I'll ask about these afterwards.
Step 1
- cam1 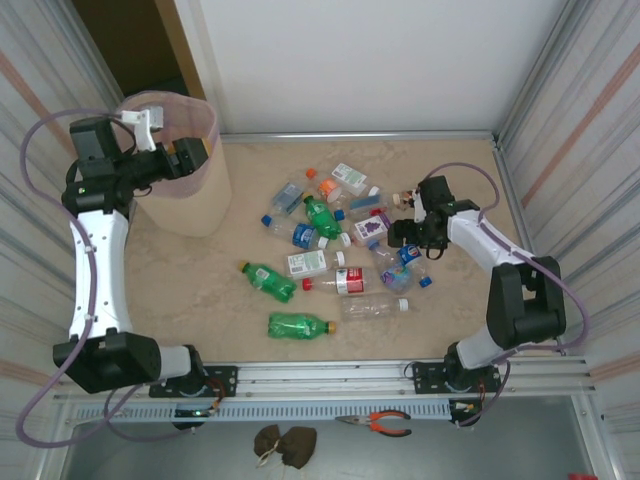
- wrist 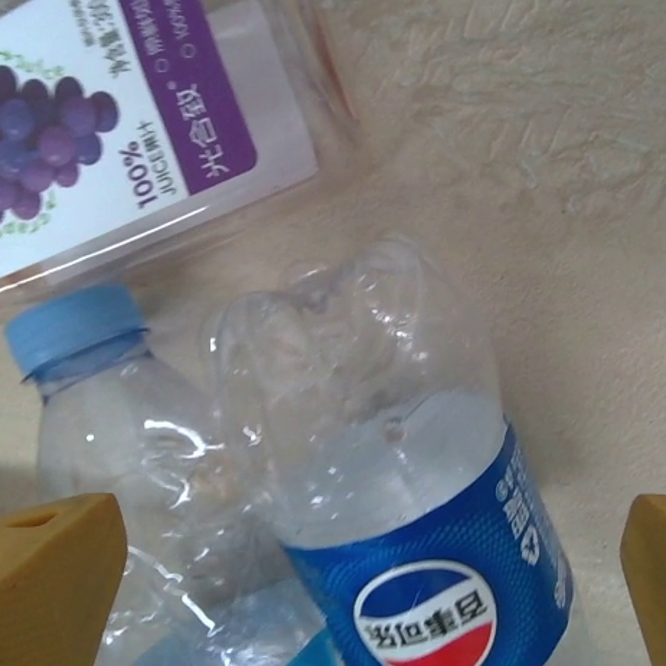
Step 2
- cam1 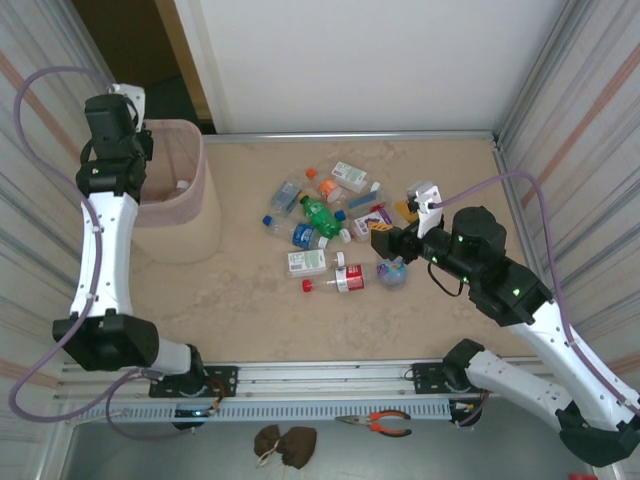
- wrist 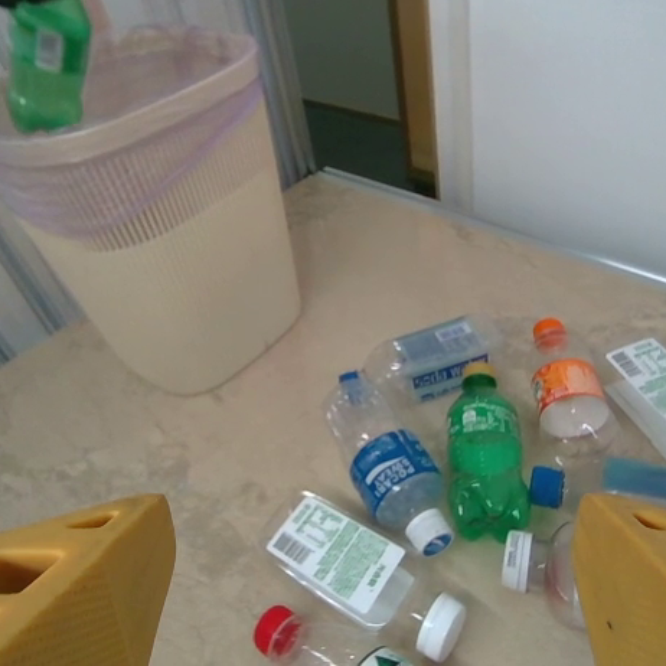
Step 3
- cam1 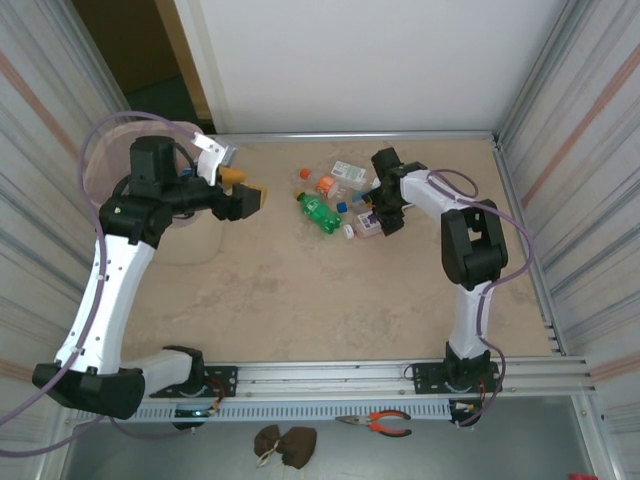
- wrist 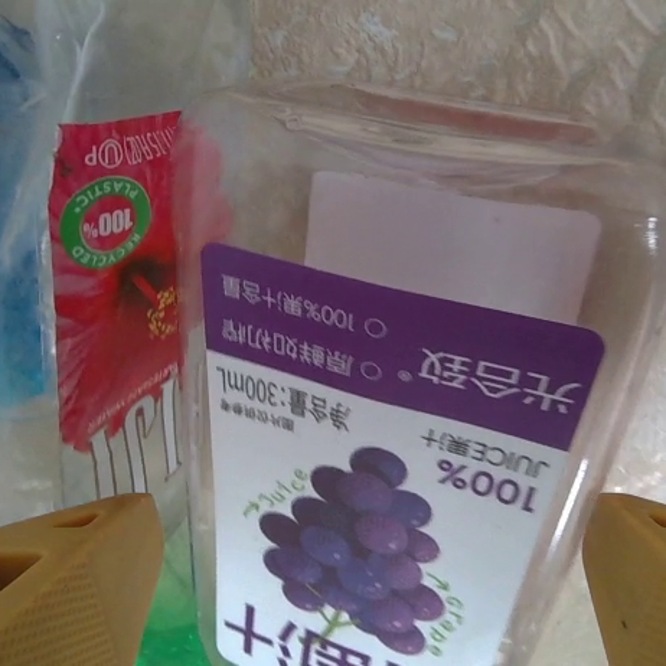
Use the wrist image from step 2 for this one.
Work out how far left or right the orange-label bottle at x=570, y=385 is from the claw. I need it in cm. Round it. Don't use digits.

right by sixteen centimetres

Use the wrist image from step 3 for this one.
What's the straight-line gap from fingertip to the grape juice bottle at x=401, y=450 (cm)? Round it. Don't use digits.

two centimetres

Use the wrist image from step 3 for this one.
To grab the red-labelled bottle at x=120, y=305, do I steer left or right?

left

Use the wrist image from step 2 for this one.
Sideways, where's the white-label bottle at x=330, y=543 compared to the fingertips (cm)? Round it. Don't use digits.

left by three centimetres

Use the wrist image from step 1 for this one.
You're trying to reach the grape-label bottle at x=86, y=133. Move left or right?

left

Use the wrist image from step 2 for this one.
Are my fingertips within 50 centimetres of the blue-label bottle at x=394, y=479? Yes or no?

yes

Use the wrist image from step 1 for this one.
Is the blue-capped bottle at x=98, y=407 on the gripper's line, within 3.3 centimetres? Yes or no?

no

